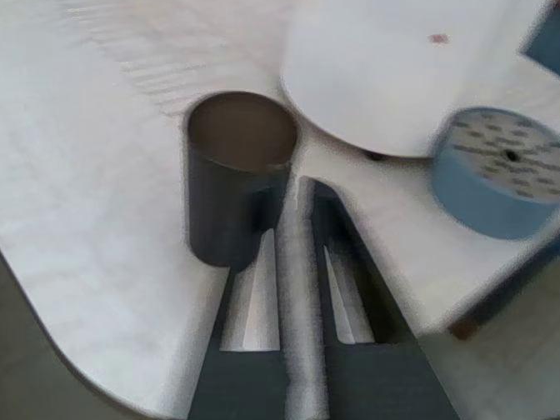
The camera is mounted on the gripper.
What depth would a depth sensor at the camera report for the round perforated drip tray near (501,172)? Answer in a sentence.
The distance from the camera to the round perforated drip tray near (501,172) is 474 millimeters.
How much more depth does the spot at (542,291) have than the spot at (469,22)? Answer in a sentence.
Along the depth axis, the spot at (542,291) lies beyond the spot at (469,22) by 1068 millimeters.
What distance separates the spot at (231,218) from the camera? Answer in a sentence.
The image puts the spot at (231,218) at a depth of 365 millimeters.
